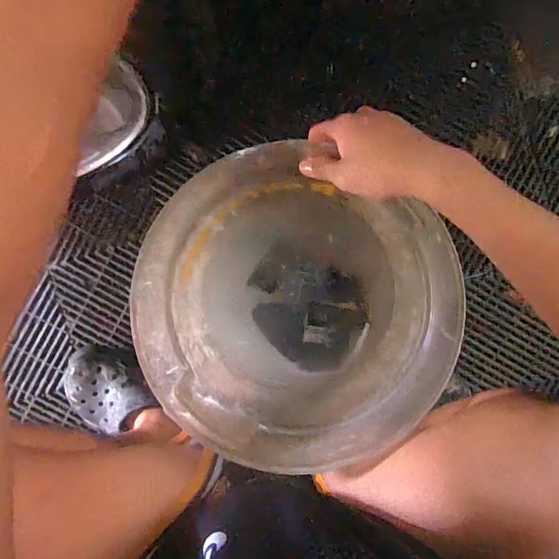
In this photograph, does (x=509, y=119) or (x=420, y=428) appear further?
(x=509, y=119)

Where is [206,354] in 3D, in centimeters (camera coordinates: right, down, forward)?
(-9.4, 9.6, 54.1)

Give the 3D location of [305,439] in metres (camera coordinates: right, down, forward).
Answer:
(0.028, 0.174, 0.447)

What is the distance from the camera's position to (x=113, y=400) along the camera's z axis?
2.102 feet

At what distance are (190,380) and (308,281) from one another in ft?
0.69

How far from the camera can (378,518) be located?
37.2 centimetres

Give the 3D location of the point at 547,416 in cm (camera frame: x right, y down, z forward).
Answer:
(19.9, 10.1, 29.7)

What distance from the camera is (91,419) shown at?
2.176ft

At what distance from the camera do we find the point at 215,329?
602mm

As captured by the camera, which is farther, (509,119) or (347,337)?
(509,119)

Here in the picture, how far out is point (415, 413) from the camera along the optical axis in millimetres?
405

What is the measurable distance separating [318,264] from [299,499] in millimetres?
293

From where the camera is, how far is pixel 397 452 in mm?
391

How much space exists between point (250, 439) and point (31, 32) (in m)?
0.39

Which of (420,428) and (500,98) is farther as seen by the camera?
(500,98)

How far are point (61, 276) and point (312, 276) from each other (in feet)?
1.36

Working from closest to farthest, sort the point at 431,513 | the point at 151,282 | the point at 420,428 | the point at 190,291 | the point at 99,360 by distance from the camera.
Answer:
the point at 431,513, the point at 420,428, the point at 151,282, the point at 190,291, the point at 99,360

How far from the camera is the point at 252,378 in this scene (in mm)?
596

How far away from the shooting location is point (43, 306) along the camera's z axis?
2.322 feet

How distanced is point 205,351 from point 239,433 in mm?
133

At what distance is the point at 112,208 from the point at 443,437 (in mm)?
596

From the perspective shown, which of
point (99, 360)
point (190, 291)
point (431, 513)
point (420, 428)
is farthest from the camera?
point (99, 360)

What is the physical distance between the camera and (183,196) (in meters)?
0.41
